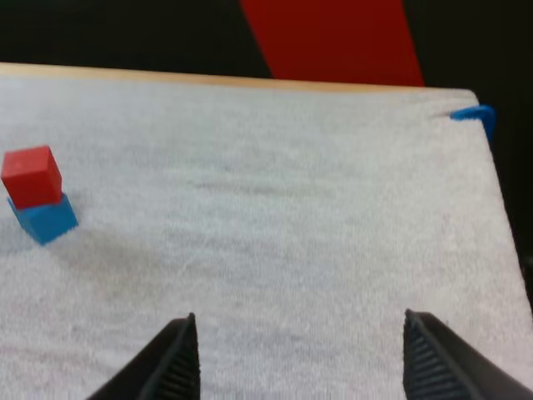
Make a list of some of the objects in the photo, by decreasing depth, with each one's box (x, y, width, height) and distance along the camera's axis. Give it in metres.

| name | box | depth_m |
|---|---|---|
| white cloth | [0, 77, 533, 322] | 0.484 |
| blue cube | [8, 193, 69, 52] | 0.469 |
| red cube | [1, 146, 61, 63] | 0.442 |

